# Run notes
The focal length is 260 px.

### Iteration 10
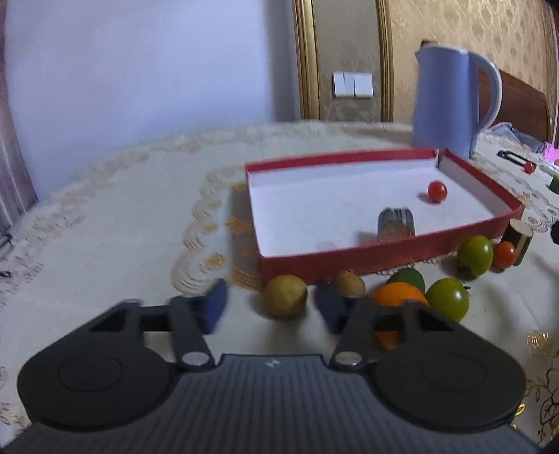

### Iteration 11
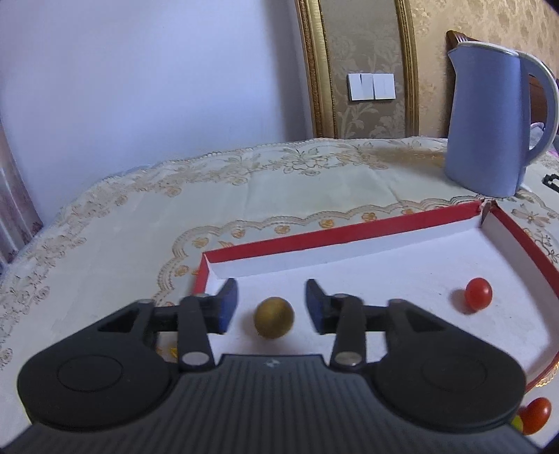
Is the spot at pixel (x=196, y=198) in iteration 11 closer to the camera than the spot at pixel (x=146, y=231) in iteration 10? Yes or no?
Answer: No.
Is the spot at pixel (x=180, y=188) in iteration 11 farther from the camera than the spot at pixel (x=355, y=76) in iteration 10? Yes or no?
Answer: No.
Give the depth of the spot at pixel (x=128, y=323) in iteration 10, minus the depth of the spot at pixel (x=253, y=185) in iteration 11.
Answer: -34.6 centimetres.
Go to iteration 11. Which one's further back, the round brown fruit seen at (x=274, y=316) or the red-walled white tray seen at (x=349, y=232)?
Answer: The red-walled white tray.
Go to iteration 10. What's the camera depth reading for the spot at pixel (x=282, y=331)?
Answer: 16.2 centimetres.
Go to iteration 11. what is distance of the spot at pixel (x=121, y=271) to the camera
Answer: 28.1 centimetres.
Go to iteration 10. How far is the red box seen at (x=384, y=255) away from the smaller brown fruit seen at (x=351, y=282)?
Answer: 4.1 centimetres.
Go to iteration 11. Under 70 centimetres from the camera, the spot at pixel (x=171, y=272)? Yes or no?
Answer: Yes.
